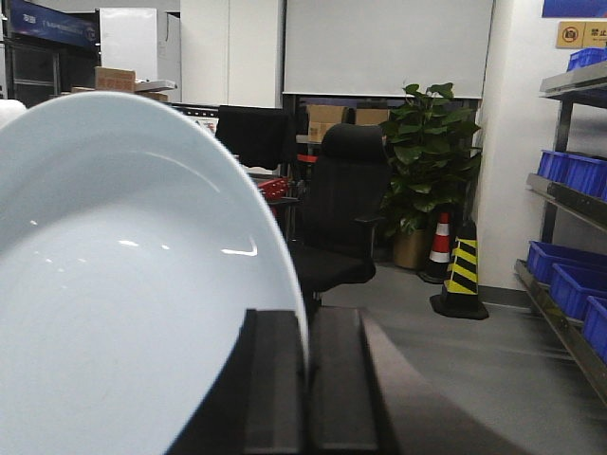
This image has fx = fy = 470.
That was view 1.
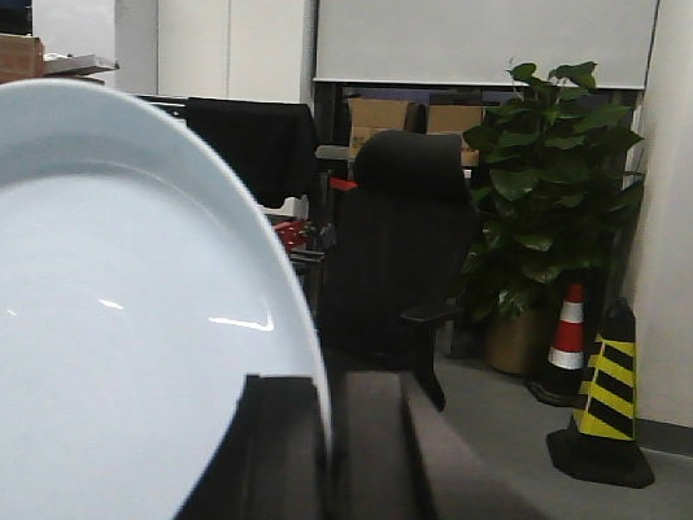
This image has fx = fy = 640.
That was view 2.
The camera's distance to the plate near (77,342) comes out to 16 cm.
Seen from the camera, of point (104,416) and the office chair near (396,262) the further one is the office chair near (396,262).
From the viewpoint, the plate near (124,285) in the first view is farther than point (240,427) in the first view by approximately 9 cm.
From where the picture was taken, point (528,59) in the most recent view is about 295 cm away.
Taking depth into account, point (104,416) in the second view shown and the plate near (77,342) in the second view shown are 2 cm apart.
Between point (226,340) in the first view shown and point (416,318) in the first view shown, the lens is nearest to point (226,340) in the first view shown.
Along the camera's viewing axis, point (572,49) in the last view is 288 cm out.
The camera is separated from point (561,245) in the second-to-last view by 270 cm.
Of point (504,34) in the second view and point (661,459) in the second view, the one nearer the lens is point (661,459) in the second view.
